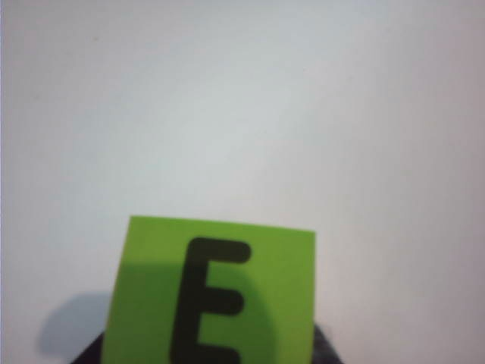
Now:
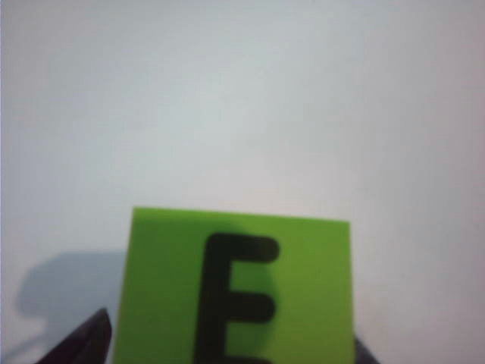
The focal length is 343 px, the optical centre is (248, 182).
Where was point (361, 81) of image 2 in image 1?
[350, 134]
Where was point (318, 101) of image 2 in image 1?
[313, 153]
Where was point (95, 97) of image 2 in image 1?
[119, 159]
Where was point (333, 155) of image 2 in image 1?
[329, 202]
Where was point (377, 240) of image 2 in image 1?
[374, 278]
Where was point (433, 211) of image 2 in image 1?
[423, 249]
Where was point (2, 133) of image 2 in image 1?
[39, 194]
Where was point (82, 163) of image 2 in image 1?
[109, 218]
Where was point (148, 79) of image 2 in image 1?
[165, 141]
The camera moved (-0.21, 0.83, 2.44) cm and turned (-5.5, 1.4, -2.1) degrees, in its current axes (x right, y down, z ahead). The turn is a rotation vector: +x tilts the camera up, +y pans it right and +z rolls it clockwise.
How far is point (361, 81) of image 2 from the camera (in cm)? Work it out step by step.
Match in image 1: (350, 134)
Lens distortion: small
Corrected for the turn = (350, 134) rotated by (5.5, -1.4, 2.1) degrees = (345, 104)
Parallax in y = 104 - 81 = 23 px
Pixels from centre = 104 - 182 = -78 px
Depth = (focal length * move down - pixels from centre * move ahead) / parallax = (343 * 0.83 - (-78) * 2.44) / 23 = (284.69 - (-190.32)) / 23 = 475.01 / 23 = 20.7 cm
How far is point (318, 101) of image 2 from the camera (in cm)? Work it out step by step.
Match in image 1: (313, 153)
Lens distortion: small
Corrected for the turn = (313, 153) rotated by (5.5, -1.4, 2.1) degrees = (307, 122)
Parallax in y = 122 - 101 = 21 px
Pixels from centre = 122 - 182 = -60 px
Depth = (focal length * move down - pixels from centre * move ahead) / parallax = (343 * 0.83 - (-60) * 2.44) / 21 = (284.69 - (-146.4)) / 21 = 431.09 / 21 = 20.5 cm
